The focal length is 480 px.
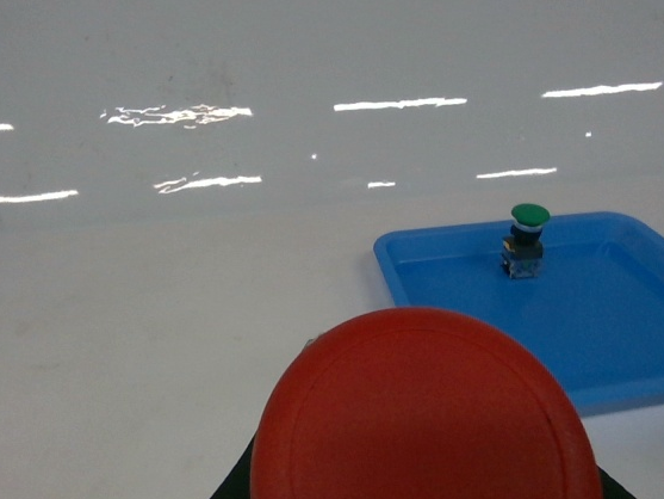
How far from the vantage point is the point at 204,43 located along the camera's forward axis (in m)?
0.64

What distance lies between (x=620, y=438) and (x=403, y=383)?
376 millimetres

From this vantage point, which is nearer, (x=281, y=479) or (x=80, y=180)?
(x=281, y=479)

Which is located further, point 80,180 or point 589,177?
point 589,177

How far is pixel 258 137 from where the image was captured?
26.42 inches

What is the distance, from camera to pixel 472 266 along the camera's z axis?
0.54 meters

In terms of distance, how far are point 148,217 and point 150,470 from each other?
15.61 inches

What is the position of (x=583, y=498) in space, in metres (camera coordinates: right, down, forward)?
(0.033, 0.032, 0.061)

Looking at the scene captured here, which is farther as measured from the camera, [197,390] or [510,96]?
[510,96]

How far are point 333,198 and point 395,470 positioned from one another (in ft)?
2.11

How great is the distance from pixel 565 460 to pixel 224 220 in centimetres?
62.7

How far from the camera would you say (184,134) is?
658mm

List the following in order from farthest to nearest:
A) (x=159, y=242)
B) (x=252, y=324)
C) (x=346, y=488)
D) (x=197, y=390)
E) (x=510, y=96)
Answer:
(x=510, y=96), (x=159, y=242), (x=252, y=324), (x=197, y=390), (x=346, y=488)

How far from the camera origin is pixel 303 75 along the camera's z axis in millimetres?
662

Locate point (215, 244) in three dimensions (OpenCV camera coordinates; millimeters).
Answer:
(-147, -7, 607)

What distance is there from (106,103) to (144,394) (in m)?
0.41

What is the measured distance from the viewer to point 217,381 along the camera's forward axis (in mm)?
421

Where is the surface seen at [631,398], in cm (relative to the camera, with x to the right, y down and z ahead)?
(22.5, 11.2, 35.1)

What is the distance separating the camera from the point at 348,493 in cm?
6.3

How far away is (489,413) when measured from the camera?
6.5 centimetres

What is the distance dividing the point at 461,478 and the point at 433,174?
678 millimetres

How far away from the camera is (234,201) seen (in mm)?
682

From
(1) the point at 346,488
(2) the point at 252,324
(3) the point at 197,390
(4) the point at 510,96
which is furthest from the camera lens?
(4) the point at 510,96
